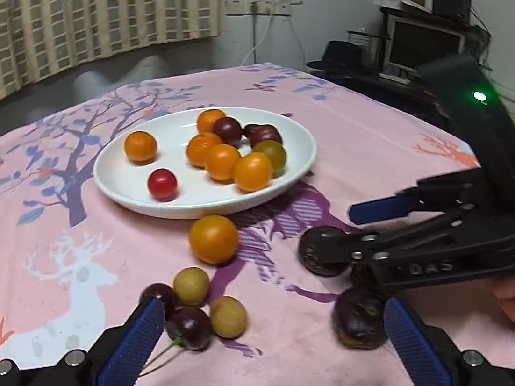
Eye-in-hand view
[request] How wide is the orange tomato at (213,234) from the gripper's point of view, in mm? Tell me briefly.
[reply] 37 millimeters
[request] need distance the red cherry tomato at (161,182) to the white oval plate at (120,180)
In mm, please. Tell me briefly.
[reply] About 76 millimeters.
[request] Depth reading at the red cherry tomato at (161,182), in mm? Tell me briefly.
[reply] About 256 millimeters.
